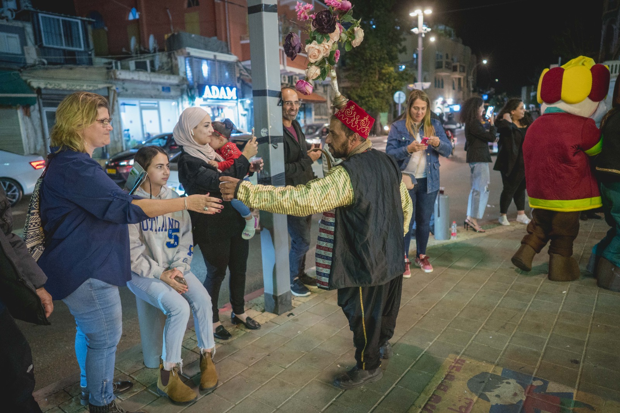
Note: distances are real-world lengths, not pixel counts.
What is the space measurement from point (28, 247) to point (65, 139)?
2.12ft

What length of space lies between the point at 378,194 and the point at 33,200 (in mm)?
2060

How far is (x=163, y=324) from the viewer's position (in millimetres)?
3262

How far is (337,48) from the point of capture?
346 centimetres

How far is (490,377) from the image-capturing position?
3.07 meters

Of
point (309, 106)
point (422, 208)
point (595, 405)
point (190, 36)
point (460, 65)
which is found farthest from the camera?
point (460, 65)

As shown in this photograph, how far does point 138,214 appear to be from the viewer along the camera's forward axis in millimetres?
2408

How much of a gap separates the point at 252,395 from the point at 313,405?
44 centimetres

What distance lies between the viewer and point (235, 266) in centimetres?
378

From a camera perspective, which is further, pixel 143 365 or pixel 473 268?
pixel 473 268

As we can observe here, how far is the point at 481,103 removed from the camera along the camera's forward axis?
6441mm

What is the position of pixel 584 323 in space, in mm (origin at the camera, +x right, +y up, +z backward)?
(2476, -1059, -3797)

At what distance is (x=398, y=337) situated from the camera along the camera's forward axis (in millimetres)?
3686

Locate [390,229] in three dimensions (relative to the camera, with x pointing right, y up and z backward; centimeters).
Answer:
(54, -15, -282)

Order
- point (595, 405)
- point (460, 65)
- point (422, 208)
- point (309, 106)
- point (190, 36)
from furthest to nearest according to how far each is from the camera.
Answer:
point (460, 65)
point (309, 106)
point (190, 36)
point (422, 208)
point (595, 405)

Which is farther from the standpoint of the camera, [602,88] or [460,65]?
[460,65]

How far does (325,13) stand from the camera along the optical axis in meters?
3.14

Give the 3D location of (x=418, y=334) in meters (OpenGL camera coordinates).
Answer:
(0.96, -1.13, -3.74)

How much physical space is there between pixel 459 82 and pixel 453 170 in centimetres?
5392

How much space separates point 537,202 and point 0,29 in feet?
64.0

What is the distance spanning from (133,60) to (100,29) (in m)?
4.22

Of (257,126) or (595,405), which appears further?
(257,126)

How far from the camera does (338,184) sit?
2.65 meters
